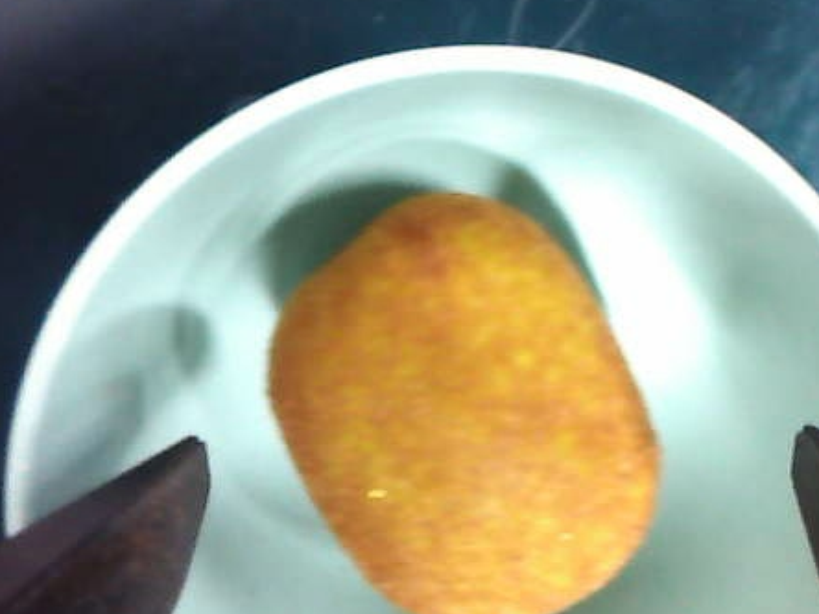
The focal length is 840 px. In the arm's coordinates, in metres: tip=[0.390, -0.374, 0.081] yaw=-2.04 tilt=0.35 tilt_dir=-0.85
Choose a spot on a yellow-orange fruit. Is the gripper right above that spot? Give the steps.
Yellow-orange fruit: pixel (463, 408)
Going straight down, the gripper lands at: (510, 452)
Offset right in the image ≈ -0.007 m
Offset up in the image ≈ 0.008 m
Image right, in the arm's axes = (cos(yaw), sin(yaw)) = (cos(-2.04), sin(-2.04)) = (-0.452, -0.892)
Image up, in the arm's axes = (-sin(yaw), cos(yaw)) = (0.892, -0.452)
Move = offset right × image right + offset up × image up = -0.007 × (-0.452, -0.892) + 0.008 × (0.892, -0.452) = (0.010, 0.003) m
New position = tip + move = (0.390, -0.374) + (0.010, 0.003) = (0.400, -0.371) m
Distance to move = √(0.010² + 0.003²) = 0.010 m
Lined up (within 0.02 m)? 0.010 < 0.02, so yes
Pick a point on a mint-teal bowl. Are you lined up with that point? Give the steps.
Mint-teal bowl: pixel (768, 273)
Going straight down, the gripper lands at: (510, 452)
Offset right in the image ≈ 0.043 m
Offset up in the image ≈ 0.026 m
Image right, in the arm's axes = (cos(yaw), sin(yaw)) = (cos(-2.04), sin(-2.04)) = (-0.452, -0.892)
Image up, in the arm's axes = (-sin(yaw), cos(yaw)) = (0.892, -0.452)
Move = offset right × image right + offset up × image up = 0.043 × (-0.452, -0.892) + 0.026 × (0.892, -0.452) = (0.004, -0.050) m
New position = tip + move = (0.390, -0.374) + (0.004, -0.050) = (0.394, -0.424) m
Distance to move = √(0.004² + (-0.050)²) = 0.050 m
Lined up (within 0.02 m)? 0.050 ≥ 0.02, so no
